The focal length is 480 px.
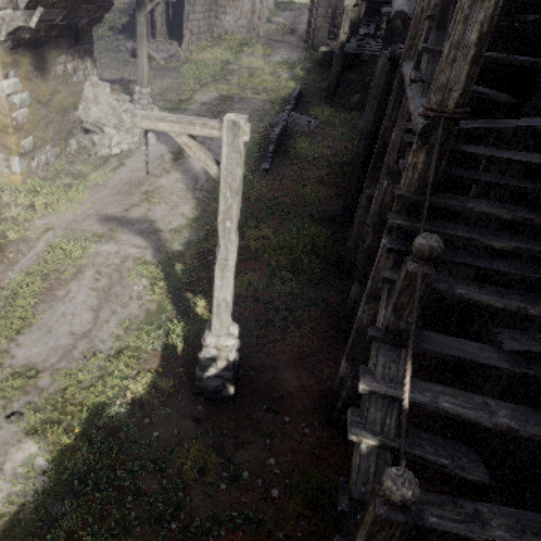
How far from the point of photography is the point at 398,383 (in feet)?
16.6

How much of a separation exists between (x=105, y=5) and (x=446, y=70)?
49.6 feet

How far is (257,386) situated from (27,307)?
5023mm

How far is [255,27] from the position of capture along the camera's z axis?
33.2m

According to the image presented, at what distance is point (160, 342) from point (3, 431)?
3077 mm

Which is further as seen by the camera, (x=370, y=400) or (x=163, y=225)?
(x=163, y=225)

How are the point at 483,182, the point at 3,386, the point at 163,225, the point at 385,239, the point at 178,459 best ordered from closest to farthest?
the point at 483,182 → the point at 385,239 → the point at 178,459 → the point at 3,386 → the point at 163,225

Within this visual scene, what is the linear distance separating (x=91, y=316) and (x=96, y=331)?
1.63 ft

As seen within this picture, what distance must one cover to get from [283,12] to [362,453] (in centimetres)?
4447

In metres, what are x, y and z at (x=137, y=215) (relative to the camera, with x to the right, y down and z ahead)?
(-3.77, -1.56, 13.37)

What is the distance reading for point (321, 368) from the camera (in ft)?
30.5

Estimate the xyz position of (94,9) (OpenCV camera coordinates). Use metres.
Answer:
(-5.88, -8.69, 15.72)

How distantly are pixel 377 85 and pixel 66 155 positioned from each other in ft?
35.3

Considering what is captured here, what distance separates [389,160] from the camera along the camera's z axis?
26.4ft

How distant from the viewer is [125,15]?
42.2 m

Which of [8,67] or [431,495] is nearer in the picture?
[431,495]

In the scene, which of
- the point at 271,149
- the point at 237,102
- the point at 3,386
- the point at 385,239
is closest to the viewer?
the point at 385,239

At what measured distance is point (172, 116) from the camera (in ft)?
20.6

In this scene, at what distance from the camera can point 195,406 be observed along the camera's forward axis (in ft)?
27.1

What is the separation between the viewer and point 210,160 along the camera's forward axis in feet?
21.3

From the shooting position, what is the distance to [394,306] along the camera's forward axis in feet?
16.3

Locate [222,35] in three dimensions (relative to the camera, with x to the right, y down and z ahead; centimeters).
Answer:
(-340, -1651, 3341)

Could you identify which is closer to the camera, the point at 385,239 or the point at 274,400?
the point at 385,239
